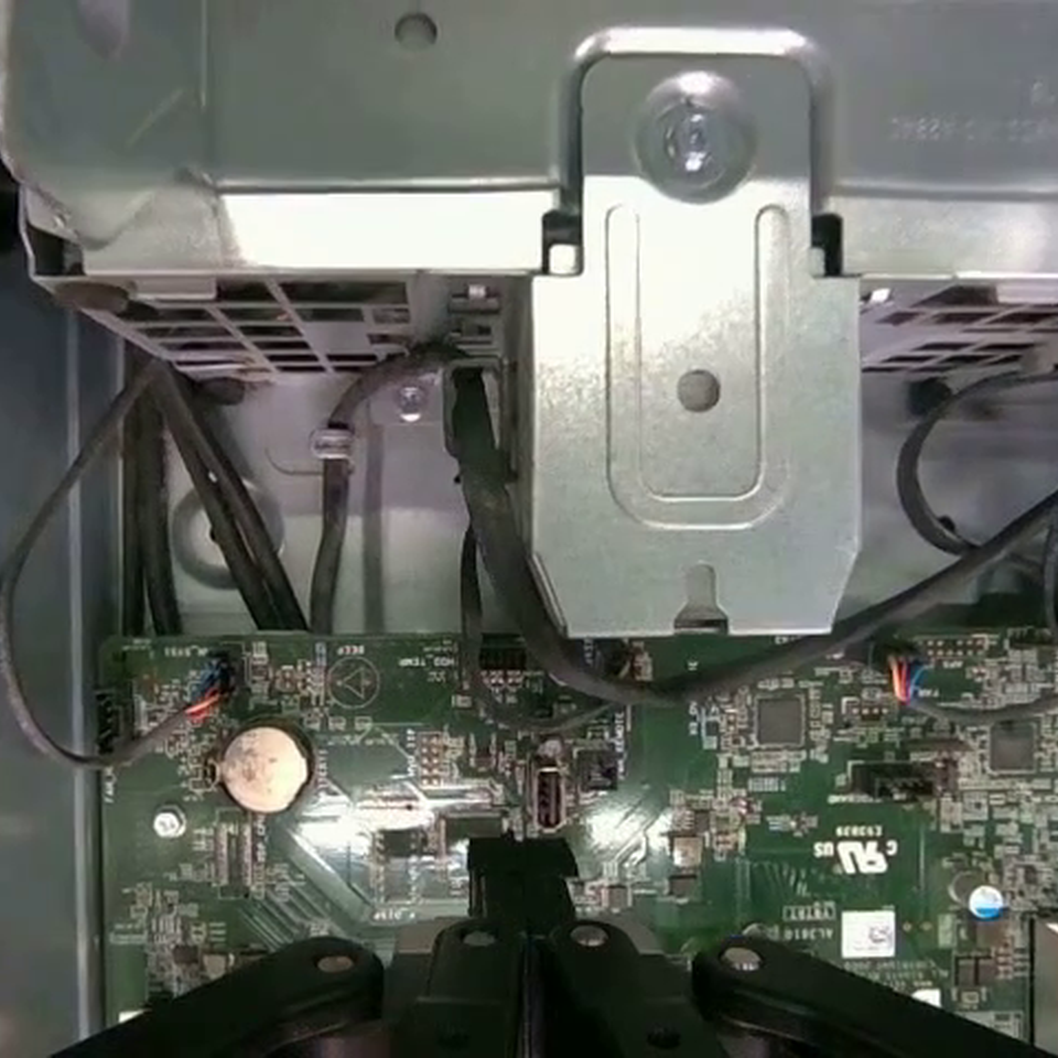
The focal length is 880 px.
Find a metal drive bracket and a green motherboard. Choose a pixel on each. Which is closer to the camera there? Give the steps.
Metal drive bracket: pixel (693, 452), depth ≈ 12.6 cm
Green motherboard: pixel (829, 821), depth ≈ 21.2 cm
Depths: 12.6 < 21.2
Closer: metal drive bracket
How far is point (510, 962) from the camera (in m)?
0.104
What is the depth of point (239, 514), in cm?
21.4
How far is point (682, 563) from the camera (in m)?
0.126
